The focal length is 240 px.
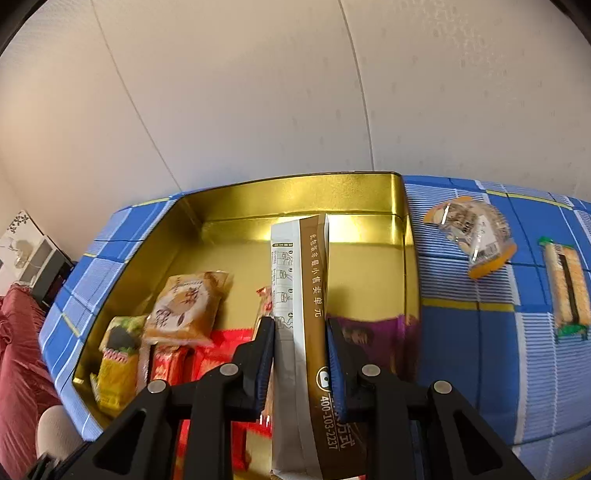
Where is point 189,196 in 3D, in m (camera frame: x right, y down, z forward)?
(-0.141, -0.059, 0.295)

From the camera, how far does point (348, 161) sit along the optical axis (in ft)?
1.100

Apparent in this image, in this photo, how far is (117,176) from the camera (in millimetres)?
482

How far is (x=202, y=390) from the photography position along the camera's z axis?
61mm

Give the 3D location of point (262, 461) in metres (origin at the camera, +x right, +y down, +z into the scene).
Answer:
(-0.023, 0.146, 0.107)

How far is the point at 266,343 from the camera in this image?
0.094 metres

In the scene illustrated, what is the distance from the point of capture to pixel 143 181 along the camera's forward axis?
18.70 inches

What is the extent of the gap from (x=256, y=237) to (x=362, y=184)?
128mm

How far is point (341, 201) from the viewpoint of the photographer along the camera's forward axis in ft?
0.794

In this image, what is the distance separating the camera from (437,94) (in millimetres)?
220

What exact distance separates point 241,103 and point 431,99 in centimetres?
25.9

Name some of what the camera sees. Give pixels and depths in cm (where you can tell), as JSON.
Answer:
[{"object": "cloth", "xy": [456, 340], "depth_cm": 13.3}, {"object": "tin", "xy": [300, 195], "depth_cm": 25.3}, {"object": "purple pack", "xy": [362, 332]}]

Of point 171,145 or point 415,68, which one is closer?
point 415,68

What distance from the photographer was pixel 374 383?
65mm

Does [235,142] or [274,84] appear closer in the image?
[274,84]

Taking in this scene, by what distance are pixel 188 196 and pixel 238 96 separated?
0.532 feet

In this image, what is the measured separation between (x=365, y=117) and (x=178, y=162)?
34.6 cm
